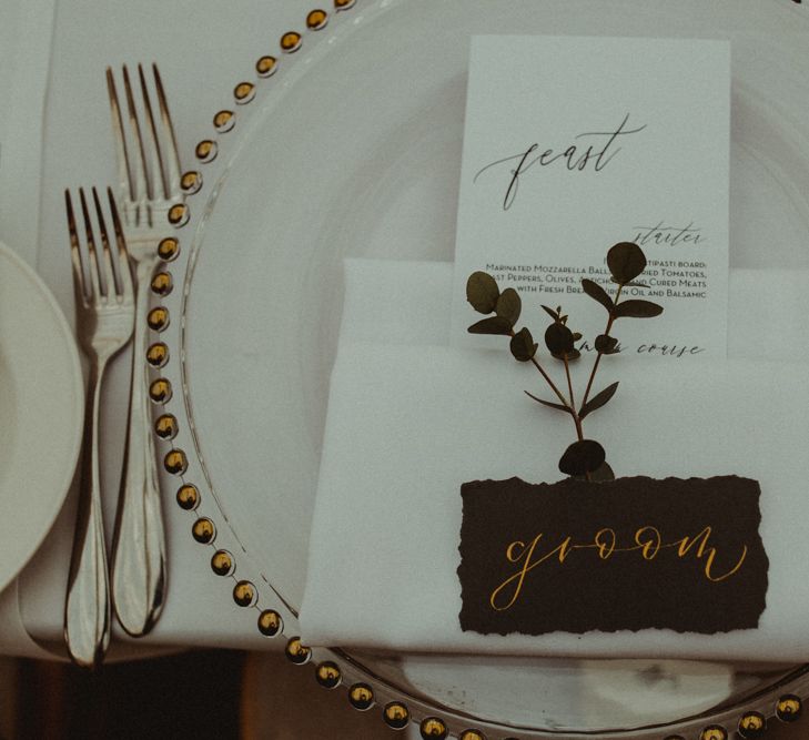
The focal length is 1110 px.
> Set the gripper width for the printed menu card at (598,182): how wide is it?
0.101 m
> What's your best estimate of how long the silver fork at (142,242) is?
0.215 m
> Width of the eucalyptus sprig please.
0.068 m
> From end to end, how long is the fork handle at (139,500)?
0.139 m
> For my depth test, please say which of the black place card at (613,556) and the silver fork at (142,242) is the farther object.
The silver fork
